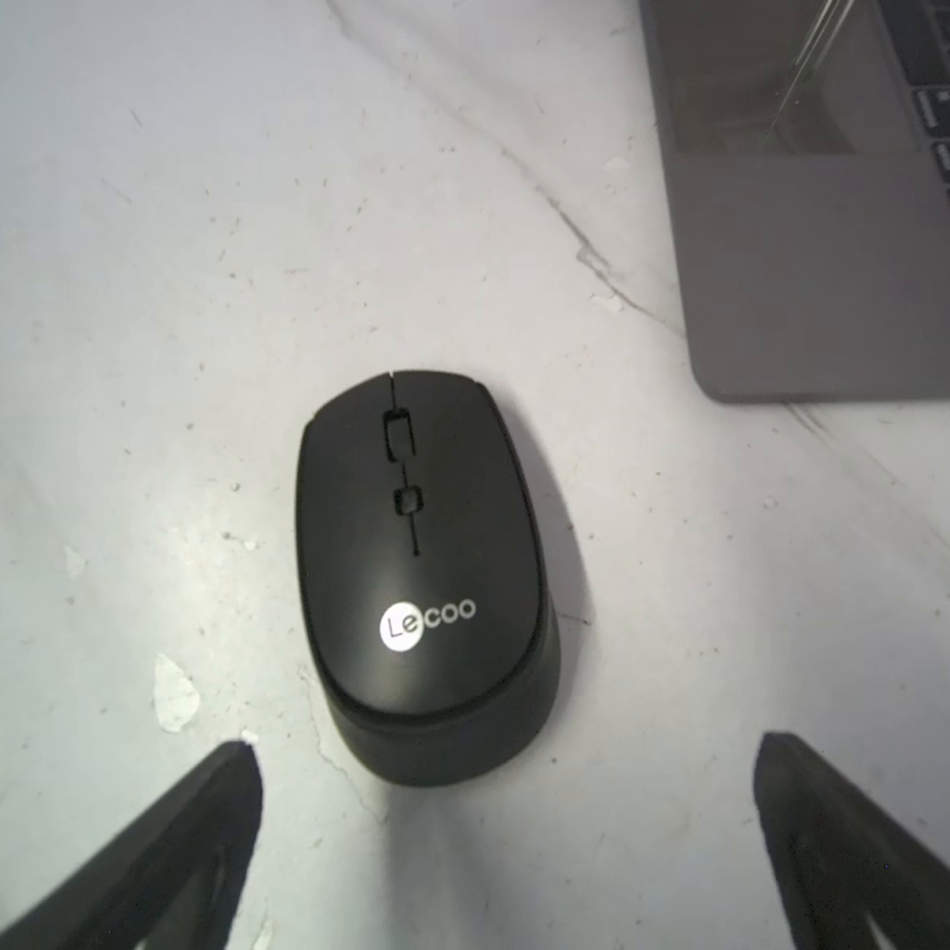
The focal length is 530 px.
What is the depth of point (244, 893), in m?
0.125
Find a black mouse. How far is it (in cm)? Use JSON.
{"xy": [423, 568], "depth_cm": 12.0}
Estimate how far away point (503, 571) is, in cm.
12.1
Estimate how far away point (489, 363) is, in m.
0.168
